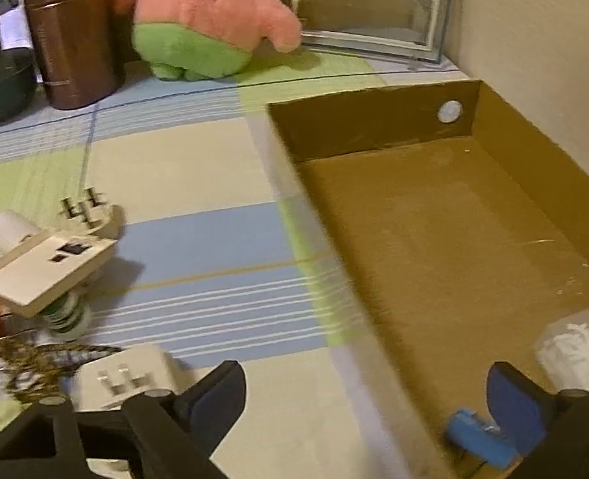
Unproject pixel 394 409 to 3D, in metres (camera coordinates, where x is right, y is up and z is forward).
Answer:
(0.049, -0.086, 0.230)

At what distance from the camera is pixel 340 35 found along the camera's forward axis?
60.5cm

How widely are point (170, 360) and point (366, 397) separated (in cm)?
11.9

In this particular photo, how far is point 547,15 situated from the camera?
1.363 feet

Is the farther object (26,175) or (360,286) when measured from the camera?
(26,175)

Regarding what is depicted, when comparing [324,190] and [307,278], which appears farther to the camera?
[324,190]

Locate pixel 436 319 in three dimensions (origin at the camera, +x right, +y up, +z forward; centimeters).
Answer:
(9.4, -5.3, 31.0)

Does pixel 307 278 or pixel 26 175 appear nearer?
pixel 307 278

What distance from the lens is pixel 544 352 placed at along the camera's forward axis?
0.269 m

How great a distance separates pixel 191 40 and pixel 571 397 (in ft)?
1.731

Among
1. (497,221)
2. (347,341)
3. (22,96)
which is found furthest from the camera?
(22,96)

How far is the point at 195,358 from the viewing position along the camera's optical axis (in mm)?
299

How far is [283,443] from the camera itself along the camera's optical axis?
256 mm

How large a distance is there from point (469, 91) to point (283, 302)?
279 millimetres

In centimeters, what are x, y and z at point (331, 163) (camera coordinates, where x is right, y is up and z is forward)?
(3.3, 6.9, 43.5)

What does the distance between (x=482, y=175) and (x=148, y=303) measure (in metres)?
0.308

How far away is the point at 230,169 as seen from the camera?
44.1 cm

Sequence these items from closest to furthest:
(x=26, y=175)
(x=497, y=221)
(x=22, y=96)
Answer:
(x=497, y=221), (x=26, y=175), (x=22, y=96)

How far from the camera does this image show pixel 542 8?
0.419 metres

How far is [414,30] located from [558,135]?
24.2 cm

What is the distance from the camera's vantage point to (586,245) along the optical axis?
13.15 inches

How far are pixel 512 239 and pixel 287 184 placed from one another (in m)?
0.184

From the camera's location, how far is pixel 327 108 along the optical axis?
40.7 centimetres
